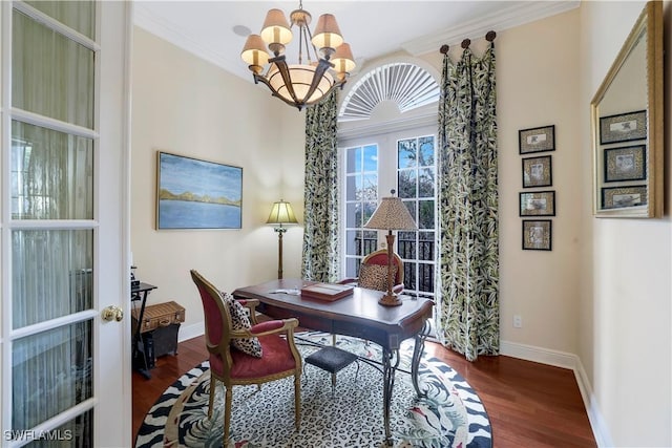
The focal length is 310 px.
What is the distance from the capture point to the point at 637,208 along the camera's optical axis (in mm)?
1282

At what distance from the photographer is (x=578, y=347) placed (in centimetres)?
269

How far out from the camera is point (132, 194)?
2.99m

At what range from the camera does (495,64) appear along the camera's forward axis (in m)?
3.03

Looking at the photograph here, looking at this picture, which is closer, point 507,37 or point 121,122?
point 121,122

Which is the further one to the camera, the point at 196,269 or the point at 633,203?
the point at 196,269

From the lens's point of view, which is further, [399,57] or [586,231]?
[399,57]

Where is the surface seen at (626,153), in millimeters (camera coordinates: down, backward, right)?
(-332, -1467, 1369)

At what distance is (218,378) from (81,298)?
105 centimetres

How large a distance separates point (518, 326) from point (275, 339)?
7.61ft

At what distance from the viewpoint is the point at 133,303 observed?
3.06 m

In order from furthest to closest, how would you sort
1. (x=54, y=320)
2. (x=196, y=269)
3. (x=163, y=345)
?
1. (x=196, y=269)
2. (x=163, y=345)
3. (x=54, y=320)

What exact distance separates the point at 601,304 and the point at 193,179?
12.2 ft

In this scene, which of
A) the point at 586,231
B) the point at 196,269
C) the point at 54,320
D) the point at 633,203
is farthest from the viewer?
the point at 196,269

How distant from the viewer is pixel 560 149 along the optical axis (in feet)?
9.11

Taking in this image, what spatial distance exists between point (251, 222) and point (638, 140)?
3.80m

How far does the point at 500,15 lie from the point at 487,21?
112mm

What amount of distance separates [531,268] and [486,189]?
0.85 meters

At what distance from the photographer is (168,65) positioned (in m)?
3.26

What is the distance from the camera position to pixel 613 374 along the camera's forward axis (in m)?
1.66

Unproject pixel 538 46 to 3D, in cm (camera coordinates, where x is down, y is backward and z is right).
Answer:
(-164, -288, 187)

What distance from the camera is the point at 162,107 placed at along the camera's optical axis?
10.5 ft

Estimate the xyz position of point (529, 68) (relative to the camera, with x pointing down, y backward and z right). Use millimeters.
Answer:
(-1455, -2914, 1814)
